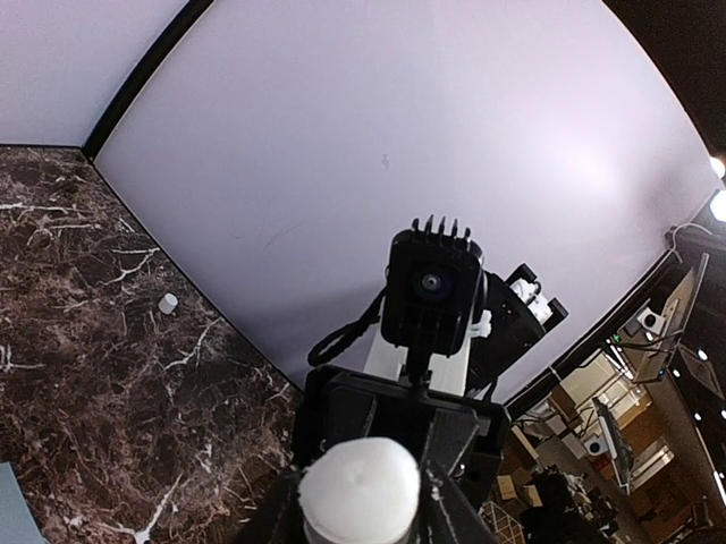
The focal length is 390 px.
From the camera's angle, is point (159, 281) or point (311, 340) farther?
point (311, 340)

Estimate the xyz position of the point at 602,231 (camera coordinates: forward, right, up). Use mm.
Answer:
(614, 459, 77)

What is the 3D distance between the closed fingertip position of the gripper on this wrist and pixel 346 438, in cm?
4.8

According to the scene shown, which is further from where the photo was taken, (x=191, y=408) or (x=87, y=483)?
(x=191, y=408)

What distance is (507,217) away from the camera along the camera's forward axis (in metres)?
0.636

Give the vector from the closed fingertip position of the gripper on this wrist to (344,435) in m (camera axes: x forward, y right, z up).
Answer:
(0.048, -0.006, -0.008)

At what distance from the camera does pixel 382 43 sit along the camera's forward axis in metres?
0.600

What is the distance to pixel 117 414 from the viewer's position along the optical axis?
1.184ft

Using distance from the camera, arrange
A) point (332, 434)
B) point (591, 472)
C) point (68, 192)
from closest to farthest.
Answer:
point (332, 434) < point (68, 192) < point (591, 472)

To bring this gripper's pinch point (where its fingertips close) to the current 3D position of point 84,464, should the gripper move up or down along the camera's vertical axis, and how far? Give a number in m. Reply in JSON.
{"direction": "down", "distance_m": 0.132}

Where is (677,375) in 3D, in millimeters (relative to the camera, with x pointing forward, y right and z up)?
(3938, 4461, -1404)

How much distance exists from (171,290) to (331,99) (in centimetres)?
42.6

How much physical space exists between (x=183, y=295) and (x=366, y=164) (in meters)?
0.386

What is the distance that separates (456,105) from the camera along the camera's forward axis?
60.8 centimetres

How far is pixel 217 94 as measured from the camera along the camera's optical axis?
25.90 inches

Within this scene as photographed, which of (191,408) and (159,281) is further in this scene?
(159,281)

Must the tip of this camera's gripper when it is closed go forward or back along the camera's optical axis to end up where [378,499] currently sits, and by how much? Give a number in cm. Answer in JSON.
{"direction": "back", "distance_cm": 3.4}

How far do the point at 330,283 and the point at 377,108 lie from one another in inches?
12.70

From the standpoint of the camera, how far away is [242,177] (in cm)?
68.6

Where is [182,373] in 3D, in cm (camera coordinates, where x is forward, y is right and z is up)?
(49.2, -23.7, -13.8)

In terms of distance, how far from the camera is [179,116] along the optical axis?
67.6 centimetres

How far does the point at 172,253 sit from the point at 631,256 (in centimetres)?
90.7

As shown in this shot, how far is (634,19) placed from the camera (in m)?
0.508

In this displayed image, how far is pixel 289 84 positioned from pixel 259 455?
608mm

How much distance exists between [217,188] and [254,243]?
128 millimetres

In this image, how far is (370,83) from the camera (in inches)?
24.39

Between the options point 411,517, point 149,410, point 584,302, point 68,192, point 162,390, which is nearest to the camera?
point 411,517
